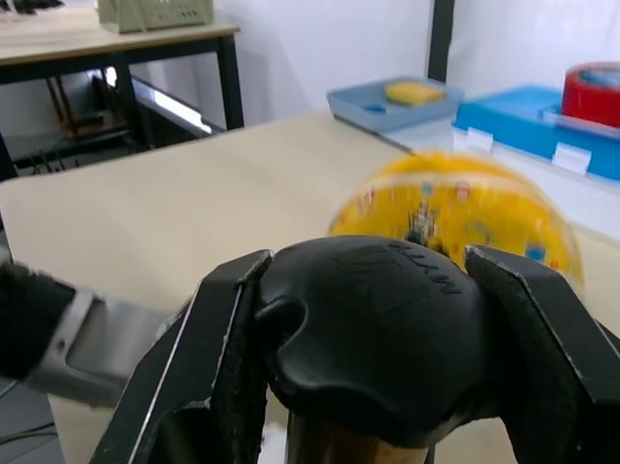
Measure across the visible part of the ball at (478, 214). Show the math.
Actual size ≈ 12.5 cm
Opposite edges: (366, 185), (575, 239)
Size in the image = √((575 - 366)² + (239 - 185)²) = 216 px
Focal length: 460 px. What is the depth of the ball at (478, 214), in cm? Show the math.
Distance = focal length × actual size / size in the image = 460 × 12.5 / 216 = 26.6 cm
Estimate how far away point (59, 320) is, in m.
0.25
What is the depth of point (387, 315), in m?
0.07
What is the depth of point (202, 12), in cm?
137.8
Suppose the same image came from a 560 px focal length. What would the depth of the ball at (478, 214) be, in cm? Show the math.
Distance = focal length × actual size / size in the image = 560 × 12.5 / 216 = 32.4 cm
